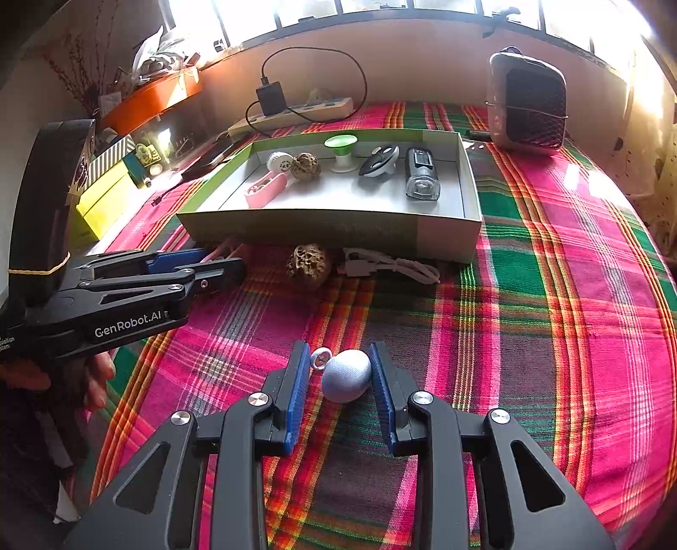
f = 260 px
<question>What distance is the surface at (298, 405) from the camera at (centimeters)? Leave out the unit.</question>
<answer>8.3</answer>
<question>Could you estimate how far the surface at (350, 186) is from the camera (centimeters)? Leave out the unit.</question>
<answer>22.6</answer>
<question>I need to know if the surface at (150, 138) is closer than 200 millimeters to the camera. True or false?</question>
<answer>false</answer>
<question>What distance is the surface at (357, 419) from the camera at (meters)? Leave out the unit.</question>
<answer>0.109</answer>
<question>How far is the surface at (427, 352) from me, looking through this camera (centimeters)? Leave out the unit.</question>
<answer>12.3</answer>
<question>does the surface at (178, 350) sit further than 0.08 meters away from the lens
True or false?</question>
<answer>true</answer>
